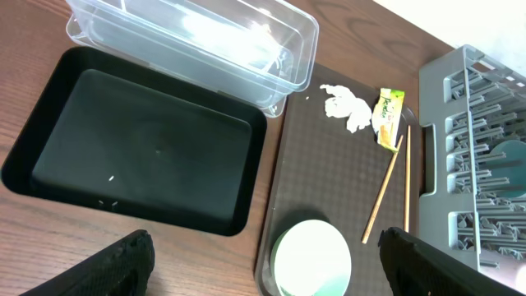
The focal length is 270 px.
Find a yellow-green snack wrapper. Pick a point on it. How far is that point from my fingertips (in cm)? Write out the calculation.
Where the fingertips would meet: at (262, 242), depth ≈ 9.5 cm
Yellow-green snack wrapper: at (388, 108), depth ≈ 52.0 cm
Ahead = object depth - fingertip depth = 52.0 - 9.5 = 42.5 cm
Right of the fingertips ≈ 24.2 cm
Down from the fingertips ≈ -11.2 cm
Total distance = √(ahead² + right² + down²) = √(42.5² + 24.2² + (-11.2)²) = 50.2 cm
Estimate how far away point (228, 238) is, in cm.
37.3
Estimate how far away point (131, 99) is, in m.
0.368
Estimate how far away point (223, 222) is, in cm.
37.4
